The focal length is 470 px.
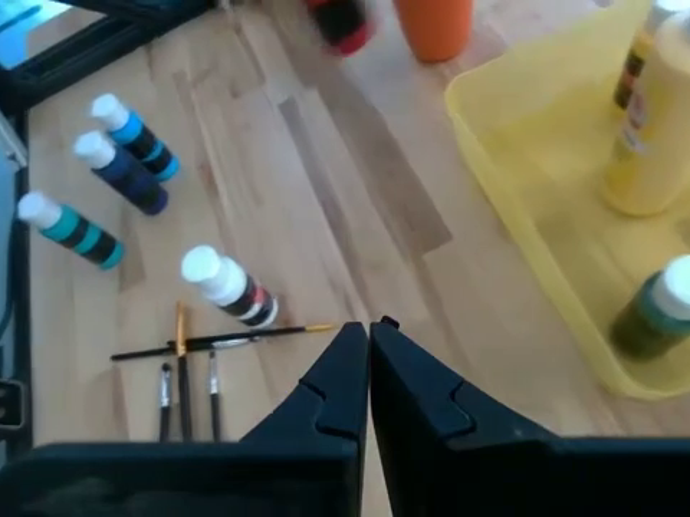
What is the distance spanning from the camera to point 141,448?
3.4cm

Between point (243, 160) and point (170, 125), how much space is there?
0.399ft

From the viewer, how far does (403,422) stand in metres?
0.07

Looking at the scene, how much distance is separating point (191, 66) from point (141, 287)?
0.29 meters

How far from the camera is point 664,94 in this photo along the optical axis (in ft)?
0.81

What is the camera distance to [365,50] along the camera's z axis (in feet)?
1.61

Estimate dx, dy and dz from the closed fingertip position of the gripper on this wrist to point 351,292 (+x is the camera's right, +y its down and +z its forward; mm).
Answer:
(-2, 9, 269)

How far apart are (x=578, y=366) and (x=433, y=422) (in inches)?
11.55

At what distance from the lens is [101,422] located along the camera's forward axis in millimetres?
387

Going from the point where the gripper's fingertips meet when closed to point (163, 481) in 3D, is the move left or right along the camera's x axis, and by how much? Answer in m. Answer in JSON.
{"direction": "left", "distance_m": 0.020}

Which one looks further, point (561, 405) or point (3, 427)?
point (3, 427)

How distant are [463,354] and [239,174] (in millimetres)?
276

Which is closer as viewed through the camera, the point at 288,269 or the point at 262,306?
the point at 262,306

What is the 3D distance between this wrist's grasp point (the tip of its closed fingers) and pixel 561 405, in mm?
250

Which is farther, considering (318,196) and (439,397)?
(318,196)

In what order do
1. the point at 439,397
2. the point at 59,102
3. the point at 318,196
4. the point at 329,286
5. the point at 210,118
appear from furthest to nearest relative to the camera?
the point at 59,102
the point at 210,118
the point at 318,196
the point at 329,286
the point at 439,397

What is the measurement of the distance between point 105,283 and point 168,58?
1.013 ft

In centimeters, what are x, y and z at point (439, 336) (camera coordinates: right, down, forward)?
(6.9, 5.7, 34.5)

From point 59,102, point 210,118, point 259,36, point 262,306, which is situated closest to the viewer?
point 262,306

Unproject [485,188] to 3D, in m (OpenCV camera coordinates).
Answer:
(0.112, -0.056, 0.377)

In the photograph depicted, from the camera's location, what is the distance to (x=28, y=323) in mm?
455

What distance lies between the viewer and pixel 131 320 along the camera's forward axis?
0.42 meters

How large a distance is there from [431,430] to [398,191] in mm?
357

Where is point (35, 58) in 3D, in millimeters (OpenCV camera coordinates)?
(-427, -276, 619)

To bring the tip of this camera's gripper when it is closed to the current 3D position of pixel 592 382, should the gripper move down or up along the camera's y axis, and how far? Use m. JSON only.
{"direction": "down", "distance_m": 0.062}

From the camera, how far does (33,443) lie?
1.297ft

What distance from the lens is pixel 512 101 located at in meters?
0.39
